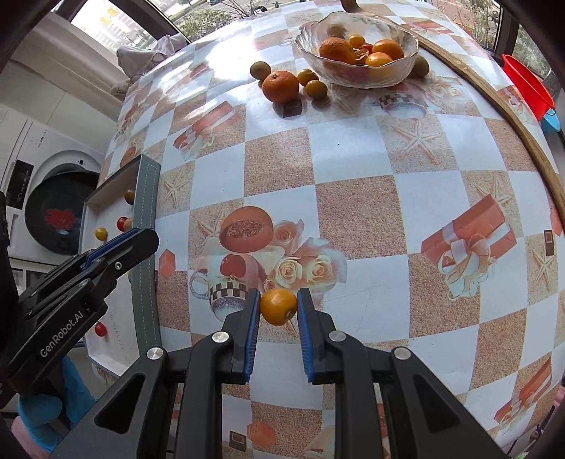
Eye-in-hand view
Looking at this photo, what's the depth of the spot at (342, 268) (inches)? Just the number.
6.1
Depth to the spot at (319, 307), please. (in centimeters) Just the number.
15.6
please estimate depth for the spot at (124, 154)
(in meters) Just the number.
0.311
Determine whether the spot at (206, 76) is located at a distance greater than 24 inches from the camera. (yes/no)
no
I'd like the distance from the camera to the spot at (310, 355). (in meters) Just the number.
0.071
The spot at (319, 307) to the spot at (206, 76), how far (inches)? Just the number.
14.5
